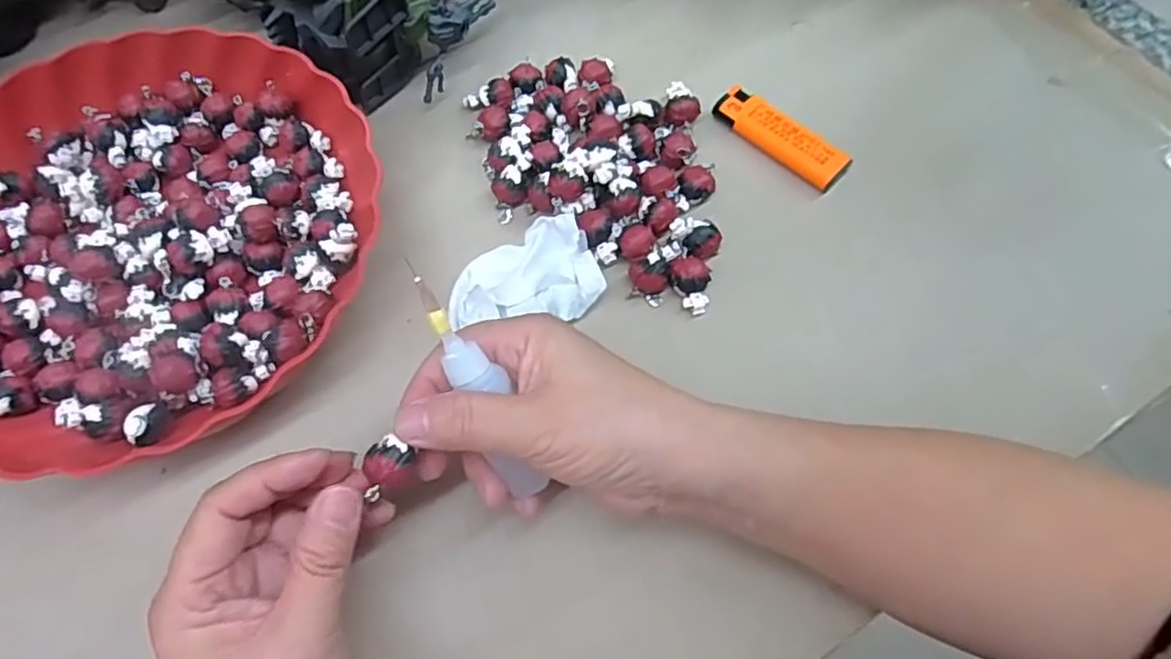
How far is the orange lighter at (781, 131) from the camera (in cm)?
39.5
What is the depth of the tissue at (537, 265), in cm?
35.1
